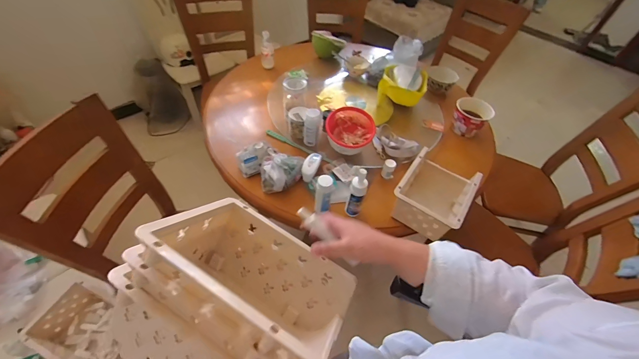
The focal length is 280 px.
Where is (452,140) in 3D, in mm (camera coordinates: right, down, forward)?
(552, -161, 1167)

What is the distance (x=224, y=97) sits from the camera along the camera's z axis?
1265 mm

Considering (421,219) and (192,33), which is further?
(192,33)

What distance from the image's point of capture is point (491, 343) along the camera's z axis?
0.273 metres

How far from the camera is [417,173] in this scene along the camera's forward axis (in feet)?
3.317

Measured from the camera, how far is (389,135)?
42.40 inches

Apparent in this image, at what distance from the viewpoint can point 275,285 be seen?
47.6 cm

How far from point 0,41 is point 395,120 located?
2240 mm

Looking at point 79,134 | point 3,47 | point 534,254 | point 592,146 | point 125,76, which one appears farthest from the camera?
point 125,76

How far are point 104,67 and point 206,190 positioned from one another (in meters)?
1.253

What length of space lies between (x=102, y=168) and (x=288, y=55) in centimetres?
98.7

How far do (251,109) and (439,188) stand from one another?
0.813 metres

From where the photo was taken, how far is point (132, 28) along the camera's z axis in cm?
195.6

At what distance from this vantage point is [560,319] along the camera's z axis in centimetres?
29.8

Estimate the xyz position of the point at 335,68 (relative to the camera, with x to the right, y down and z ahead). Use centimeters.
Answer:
(8.7, -61.1, 154.1)

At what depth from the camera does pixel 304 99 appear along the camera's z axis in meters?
1.106

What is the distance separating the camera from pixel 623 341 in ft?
0.703

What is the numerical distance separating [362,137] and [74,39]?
2.074 meters

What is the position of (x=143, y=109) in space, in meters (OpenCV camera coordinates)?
(-1.425, -0.566, 2.268)

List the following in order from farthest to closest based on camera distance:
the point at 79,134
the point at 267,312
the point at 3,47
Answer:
the point at 3,47 → the point at 79,134 → the point at 267,312

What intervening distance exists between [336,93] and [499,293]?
1.088m

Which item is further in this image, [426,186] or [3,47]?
[3,47]

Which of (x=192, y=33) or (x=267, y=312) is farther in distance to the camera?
(x=192, y=33)
